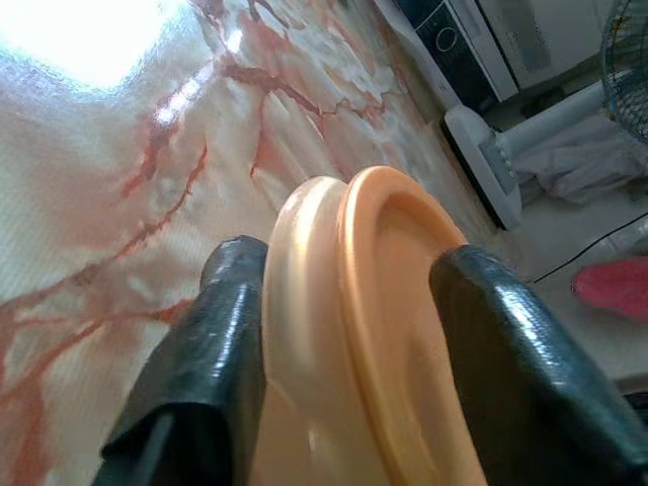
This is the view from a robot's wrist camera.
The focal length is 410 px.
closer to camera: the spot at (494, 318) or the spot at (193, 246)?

The spot at (494, 318)

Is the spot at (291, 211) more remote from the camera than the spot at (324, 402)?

Yes

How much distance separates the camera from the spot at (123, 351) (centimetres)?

9.9 centimeters

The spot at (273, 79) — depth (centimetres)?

24.0 centimeters

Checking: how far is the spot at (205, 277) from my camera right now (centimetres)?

9.9 centimeters

